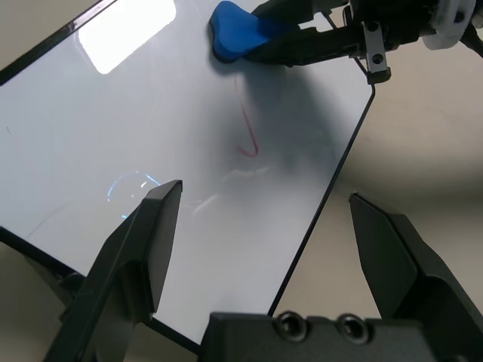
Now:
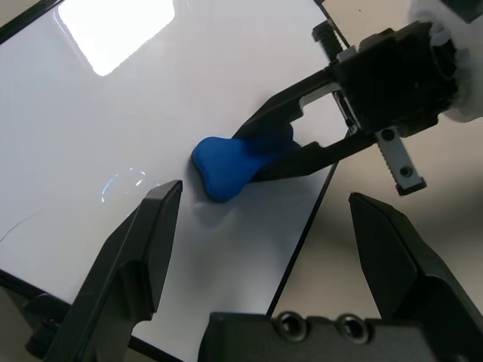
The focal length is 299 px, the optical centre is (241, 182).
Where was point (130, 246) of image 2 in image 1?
on the gripper
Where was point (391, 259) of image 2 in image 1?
on the gripper
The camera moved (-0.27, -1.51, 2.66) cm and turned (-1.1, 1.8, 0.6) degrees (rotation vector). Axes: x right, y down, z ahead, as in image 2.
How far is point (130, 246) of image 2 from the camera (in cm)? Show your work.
Same point in image 1: it moves with the camera, so can't triangulate
Estimated depth ≈ 8.0 cm
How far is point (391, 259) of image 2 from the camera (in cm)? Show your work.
Same point in image 1: it moves with the camera, so can't triangulate
Estimated depth ≈ 9.1 cm
